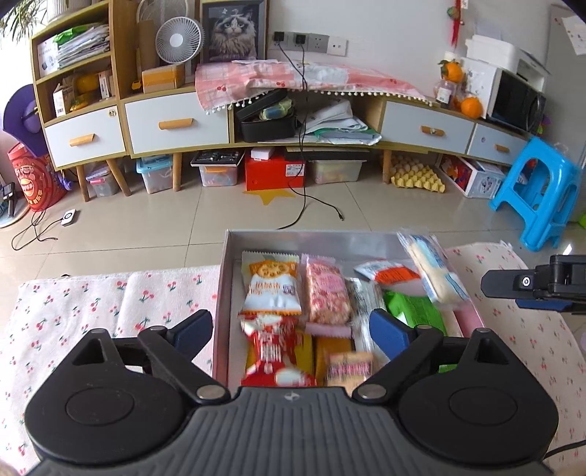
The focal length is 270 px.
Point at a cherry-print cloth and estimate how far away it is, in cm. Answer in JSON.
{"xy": [141, 301], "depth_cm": 25.8}
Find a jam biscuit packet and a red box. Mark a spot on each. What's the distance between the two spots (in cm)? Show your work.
Jam biscuit packet: pixel (269, 275), depth ≈ 25.7 cm
Red box: pixel (275, 172), depth ≈ 97.7 cm
Difference in the image plane ≈ 30.7 cm
Depth difference = 97.7 - 25.7 = 72.0 cm
Total distance = √(difference in the image plane² + depth difference²) = √(30.7² + 72.0²) = 78.3 cm
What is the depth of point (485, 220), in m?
1.017
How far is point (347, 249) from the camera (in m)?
0.311
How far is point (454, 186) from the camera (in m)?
1.195
